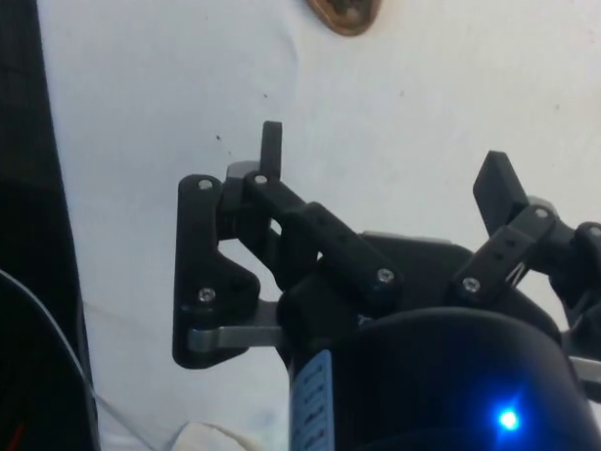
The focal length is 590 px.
Taking the cup near (x=345, y=9) as the closer one, how much farther is point (x=50, y=275)?
About 112.6cm.
Is point (x=478, y=60) nearer to the point the photo was taken from than point (x=114, y=252)? True or false?
True.
Does the camera see point (x=38, y=86) at a greater distance than point (x=161, y=212)? True or false?
True.
What's the depth of point (x=338, y=159) in this frame?
About 54.3cm.
